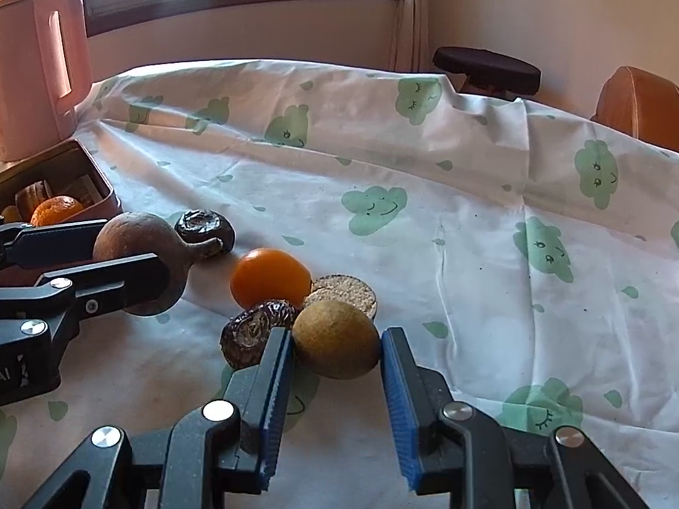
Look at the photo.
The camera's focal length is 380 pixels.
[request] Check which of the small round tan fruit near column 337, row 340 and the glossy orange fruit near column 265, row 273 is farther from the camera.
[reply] glossy orange fruit
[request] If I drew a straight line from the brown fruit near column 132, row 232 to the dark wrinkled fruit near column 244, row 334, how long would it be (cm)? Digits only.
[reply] 6.4
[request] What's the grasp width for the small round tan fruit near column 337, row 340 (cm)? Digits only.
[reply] 2.6
